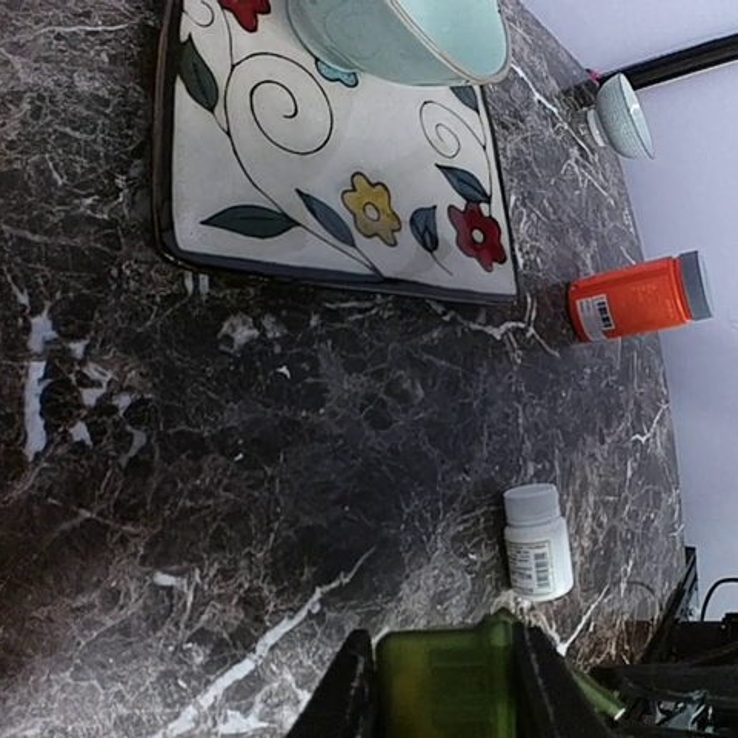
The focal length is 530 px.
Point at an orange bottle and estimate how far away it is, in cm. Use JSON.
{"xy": [652, 295], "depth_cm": 35.7}
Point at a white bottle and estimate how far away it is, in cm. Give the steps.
Position in the image: (535, 534)
Endpoints: (505, 547), (568, 538)
Span in the image = sqrt((568 - 505)^2 + (547 - 538)^2) = 64 px
Real span: about 3.3 cm
Depth = focal length * real span / span in the image = 530 * 3.3 / 64 = 27.3 cm
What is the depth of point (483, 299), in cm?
25.9
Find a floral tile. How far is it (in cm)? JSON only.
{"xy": [306, 169], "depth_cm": 18.8}
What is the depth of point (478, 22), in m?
0.216
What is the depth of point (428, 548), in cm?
22.6
